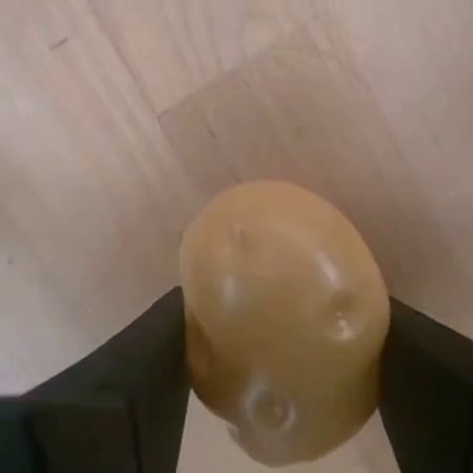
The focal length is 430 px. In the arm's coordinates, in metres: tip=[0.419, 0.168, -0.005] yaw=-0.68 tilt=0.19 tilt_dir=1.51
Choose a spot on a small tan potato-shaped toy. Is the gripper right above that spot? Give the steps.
Small tan potato-shaped toy: pixel (284, 315)
Where the gripper would land: (286, 305)
Offset right in the picture ~ 0.000 m
Offset up in the picture ~ 0.009 m (measured parallel to the ground, though from here the point appears below the landing spot)
Picture right, in the arm's axes = (cos(yaw), sin(yaw)) = (cos(-0.68), sin(-0.68)) = (0.778, -0.629)
Picture up, in the arm's axes = (-sin(yaw), cos(yaw)) = (0.629, 0.778)
Move = offset right * picture right + offset up * picture up = 0.000 * (0.778, -0.629) + 0.009 * (0.629, 0.778) = (0.006, 0.007) m
Goal = tip + move = (0.419, 0.168) + (0.006, 0.007) = (0.425, 0.175) m
Distance to move = sqrt(0.006**2 + 0.007**2) = 0.009 m
Lined up (within 0.02 m)? 0.009 < 0.02, so yes
